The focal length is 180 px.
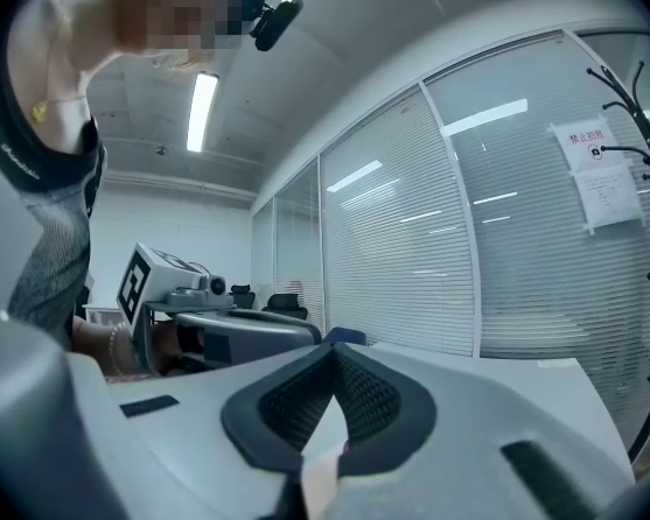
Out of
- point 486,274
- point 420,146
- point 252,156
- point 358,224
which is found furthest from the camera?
point 252,156

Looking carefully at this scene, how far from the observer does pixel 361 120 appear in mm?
1147

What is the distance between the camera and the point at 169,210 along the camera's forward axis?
8.159 ft

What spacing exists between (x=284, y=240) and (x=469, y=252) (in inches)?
71.77

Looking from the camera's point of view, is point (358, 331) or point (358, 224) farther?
point (358, 224)

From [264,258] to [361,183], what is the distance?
186.4 centimetres

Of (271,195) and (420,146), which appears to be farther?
(271,195)

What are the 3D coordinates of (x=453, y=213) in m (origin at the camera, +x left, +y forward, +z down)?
(-0.619, 0.719, -0.222)

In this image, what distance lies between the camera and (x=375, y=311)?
3.471 ft

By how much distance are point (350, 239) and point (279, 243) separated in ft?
3.923

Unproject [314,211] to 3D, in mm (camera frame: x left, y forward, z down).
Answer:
(100, 1611, -453)

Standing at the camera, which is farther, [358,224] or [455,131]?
[358,224]

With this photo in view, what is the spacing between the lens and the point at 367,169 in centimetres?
114.8

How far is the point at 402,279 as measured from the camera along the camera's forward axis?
932mm

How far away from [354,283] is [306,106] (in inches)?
89.48

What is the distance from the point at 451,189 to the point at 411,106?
669 mm

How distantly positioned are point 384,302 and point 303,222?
1.126 m

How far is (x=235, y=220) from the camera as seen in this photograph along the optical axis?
3.094 m

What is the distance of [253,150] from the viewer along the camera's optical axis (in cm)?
282.3

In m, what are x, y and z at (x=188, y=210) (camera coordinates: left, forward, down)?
(2.454, 2.667, -0.877)

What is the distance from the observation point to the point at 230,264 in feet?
9.560

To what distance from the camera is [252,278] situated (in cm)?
295.9

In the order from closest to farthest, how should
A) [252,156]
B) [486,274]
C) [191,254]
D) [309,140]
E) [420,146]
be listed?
[486,274] < [420,146] < [309,140] < [191,254] < [252,156]
